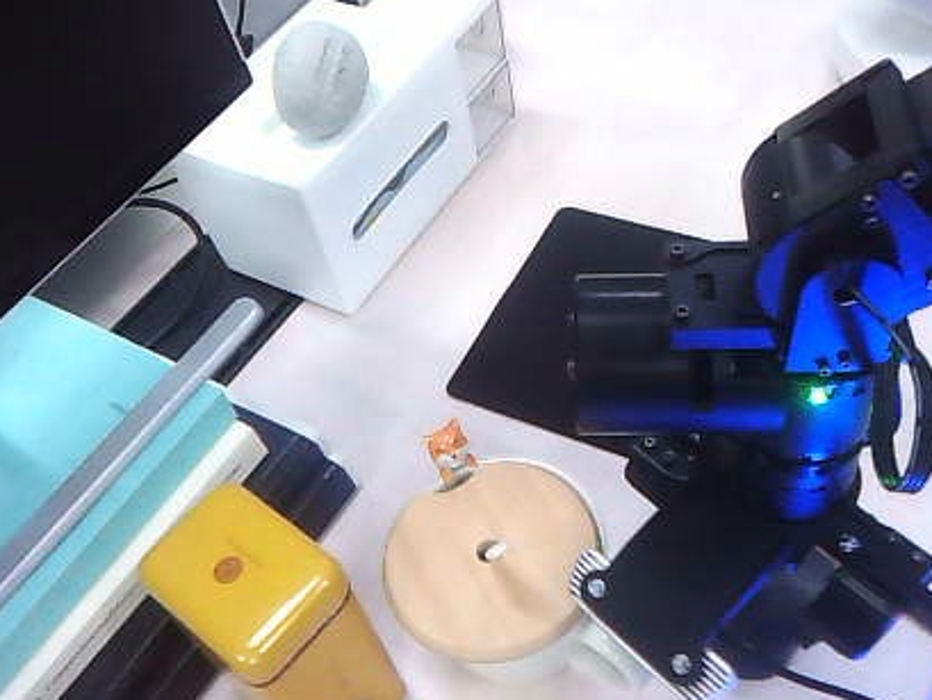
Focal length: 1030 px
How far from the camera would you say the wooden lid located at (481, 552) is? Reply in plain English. 19.1 inches from the camera.
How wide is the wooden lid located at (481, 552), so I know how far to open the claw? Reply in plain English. Roughly 4.0 inches.
